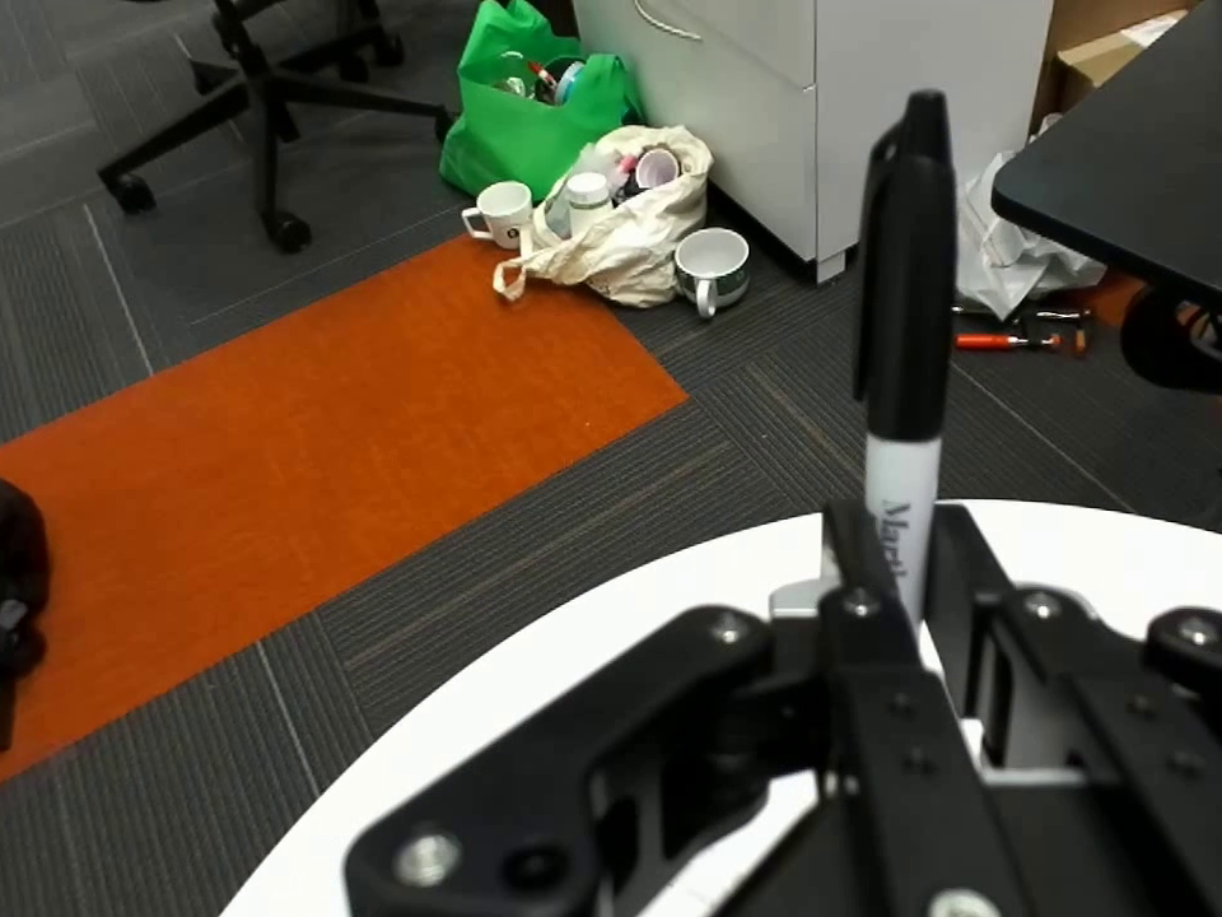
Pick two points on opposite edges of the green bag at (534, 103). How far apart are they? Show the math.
Real size ≈ 27.8 cm
Edge pixels: (461, 89), (627, 122)
Apparent size = √((627 - 461)² + (122 - 89)²) = 169 px
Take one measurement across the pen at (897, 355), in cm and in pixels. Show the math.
Real size ≈ 1.7 cm
Edge pixels: (856, 354), (948, 358)
Apparent size = √((948 - 856)² + (358 - 354)²) = 92 px
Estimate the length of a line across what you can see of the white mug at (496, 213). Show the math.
Real size ≈ 10.2 cm
Edge pixels: (488, 239), (508, 182)
Apparent size = √((508 - 488)² + (239 - 182)²) = 60 px
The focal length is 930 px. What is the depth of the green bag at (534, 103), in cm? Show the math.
Distance = focal length · real size / apparent size = 930 · 27.8 / 169 = 153.0 cm
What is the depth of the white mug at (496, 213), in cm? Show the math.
Distance = focal length · real size / apparent size = 930 · 10.2 / 60 = 158.1 cm
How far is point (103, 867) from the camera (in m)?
1.03
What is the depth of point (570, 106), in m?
1.57
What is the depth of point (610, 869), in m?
0.10
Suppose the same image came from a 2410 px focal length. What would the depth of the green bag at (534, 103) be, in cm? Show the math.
Distance = focal length · real size / apparent size = 2410 · 27.8 / 169 = 396.4 cm
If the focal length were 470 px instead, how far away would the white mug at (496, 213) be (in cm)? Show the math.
Distance = focal length · real size / apparent size = 470 · 10.2 / 60 = 79.9 cm
